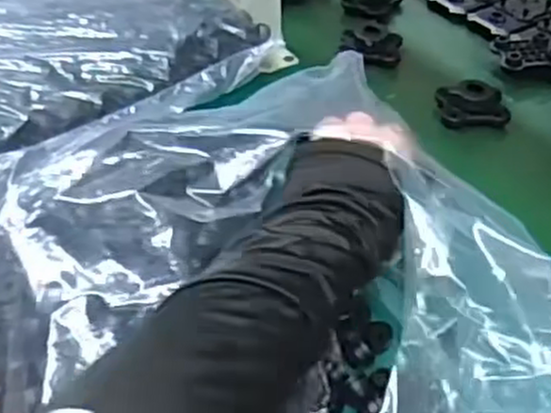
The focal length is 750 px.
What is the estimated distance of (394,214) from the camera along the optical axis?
436 mm

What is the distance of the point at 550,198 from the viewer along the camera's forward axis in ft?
1.844

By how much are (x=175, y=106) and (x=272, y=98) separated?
9.8 centimetres

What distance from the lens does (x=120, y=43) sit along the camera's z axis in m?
0.622

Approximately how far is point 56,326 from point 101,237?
56 millimetres

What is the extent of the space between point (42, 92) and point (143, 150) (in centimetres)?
15.5

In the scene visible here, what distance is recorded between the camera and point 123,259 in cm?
43.2

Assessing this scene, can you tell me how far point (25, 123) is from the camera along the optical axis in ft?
1.882

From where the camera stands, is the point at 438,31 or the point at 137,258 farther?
the point at 438,31

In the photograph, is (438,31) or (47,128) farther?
(438,31)

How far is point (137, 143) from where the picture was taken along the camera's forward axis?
47.7cm

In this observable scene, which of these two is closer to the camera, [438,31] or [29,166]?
[29,166]

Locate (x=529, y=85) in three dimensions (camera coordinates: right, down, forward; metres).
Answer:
(0.238, -0.114, 0.677)

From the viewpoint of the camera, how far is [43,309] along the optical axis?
0.415m

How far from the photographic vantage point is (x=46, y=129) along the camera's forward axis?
579 mm

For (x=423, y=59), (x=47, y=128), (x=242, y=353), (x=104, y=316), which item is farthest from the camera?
(x=423, y=59)

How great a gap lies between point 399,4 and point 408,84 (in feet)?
0.473

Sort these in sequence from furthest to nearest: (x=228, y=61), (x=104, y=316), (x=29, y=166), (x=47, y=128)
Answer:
(x=228, y=61) > (x=47, y=128) > (x=29, y=166) > (x=104, y=316)

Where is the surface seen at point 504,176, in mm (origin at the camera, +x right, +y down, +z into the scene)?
(183, -24, 586)

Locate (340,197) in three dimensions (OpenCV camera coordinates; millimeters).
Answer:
(38, -6, 438)

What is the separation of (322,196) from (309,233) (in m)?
0.045

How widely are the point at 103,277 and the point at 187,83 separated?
0.248 meters

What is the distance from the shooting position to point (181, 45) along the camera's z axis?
626 mm
